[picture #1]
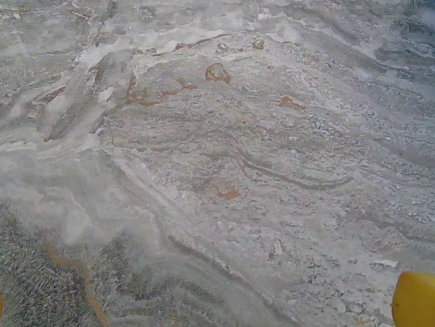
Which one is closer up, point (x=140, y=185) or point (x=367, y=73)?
point (x=140, y=185)
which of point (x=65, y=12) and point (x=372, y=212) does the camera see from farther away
point (x=65, y=12)
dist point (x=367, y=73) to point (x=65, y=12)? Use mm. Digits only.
187
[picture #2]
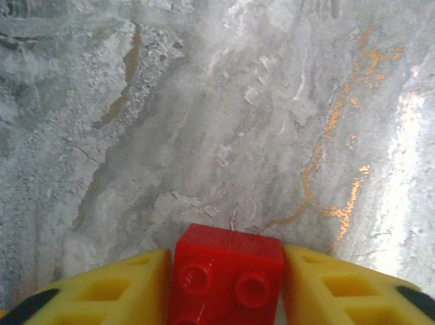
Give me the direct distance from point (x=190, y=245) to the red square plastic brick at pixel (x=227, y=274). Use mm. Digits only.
13
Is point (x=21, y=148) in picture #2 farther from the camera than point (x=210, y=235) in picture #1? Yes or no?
No.
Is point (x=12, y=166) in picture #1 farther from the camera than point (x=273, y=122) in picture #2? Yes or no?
Yes.
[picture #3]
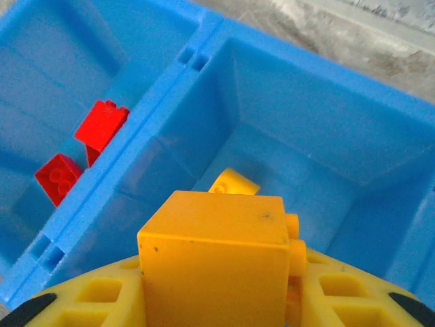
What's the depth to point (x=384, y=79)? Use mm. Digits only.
260
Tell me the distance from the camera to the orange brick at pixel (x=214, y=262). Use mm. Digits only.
66
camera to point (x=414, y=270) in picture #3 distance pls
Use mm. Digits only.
114
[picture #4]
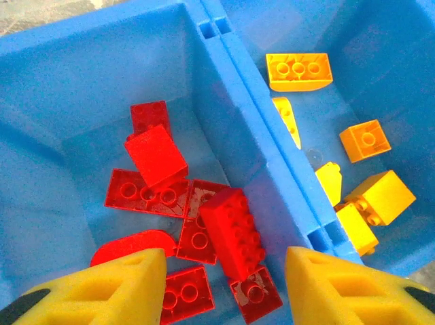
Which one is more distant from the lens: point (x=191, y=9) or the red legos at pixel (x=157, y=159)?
red legos at pixel (x=157, y=159)
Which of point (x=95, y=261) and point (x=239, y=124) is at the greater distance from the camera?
point (x=95, y=261)
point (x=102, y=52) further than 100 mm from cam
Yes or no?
Yes.
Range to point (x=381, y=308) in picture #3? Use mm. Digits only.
56
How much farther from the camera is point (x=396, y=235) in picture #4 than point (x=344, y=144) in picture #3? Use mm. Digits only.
49
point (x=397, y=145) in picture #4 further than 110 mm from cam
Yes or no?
Yes.
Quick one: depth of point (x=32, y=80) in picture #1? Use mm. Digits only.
208
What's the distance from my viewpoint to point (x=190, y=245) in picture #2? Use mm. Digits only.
77
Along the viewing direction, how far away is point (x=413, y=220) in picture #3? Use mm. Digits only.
120
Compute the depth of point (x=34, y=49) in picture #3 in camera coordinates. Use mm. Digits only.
217
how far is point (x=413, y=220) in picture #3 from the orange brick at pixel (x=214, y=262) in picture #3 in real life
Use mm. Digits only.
105
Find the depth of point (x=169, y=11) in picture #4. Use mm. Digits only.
162
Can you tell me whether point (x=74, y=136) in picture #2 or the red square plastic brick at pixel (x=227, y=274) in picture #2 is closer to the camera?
red square plastic brick at pixel (x=227, y=274) in picture #2
